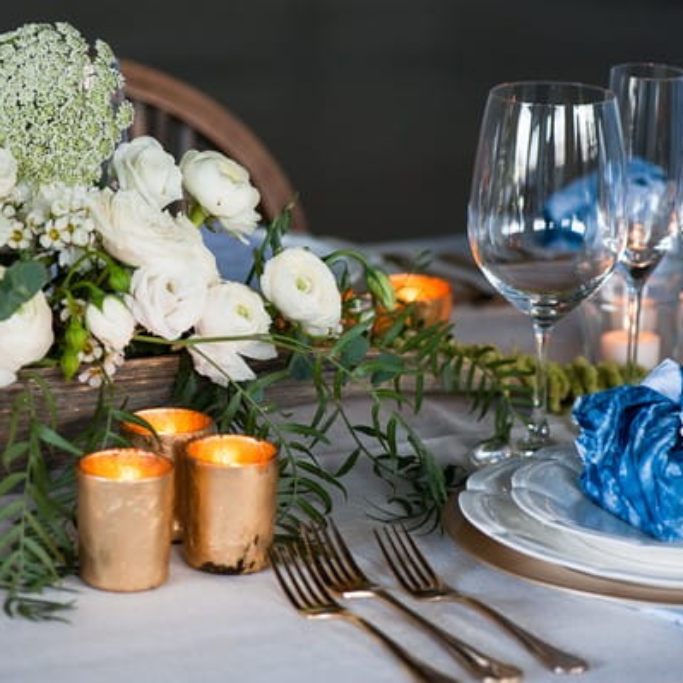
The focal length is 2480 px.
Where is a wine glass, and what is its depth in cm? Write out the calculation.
Pixel: (548, 209)
Edges: (531, 452), (555, 83)
Size in the image = √((555 − 531)² + (452 − 83)²) = 370 px
Physical size ≈ 21.8 cm
Depth = focal length × physical size ÷ size in the image = 2480 × 21.8 ÷ 370 = 146.1 cm
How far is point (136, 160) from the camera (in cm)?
147.8
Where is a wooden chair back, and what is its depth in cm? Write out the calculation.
Pixel: (204, 130)
Edges: (120, 69), (307, 225)
Size in the image = √((307 − 120)² + (225 − 69)²) = 244 px
Physical size ≈ 24.5 cm
Depth = focal length × physical size ÷ size in the image = 2480 × 24.5 ÷ 244 = 249.0 cm
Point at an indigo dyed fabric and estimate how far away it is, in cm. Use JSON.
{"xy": [675, 473], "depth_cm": 137.0}
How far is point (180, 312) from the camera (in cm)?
144.3
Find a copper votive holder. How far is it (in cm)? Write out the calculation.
Pixel: (124, 519)
Edges: (124, 591), (125, 449)
Size in the image = √((125 − 124)² + (591 − 449)²) = 142 px
Physical size ≈ 7.5 cm
Depth = focal length × physical size ÷ size in the image = 2480 × 7.5 ÷ 142 = 131.0 cm
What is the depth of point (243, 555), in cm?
135.5
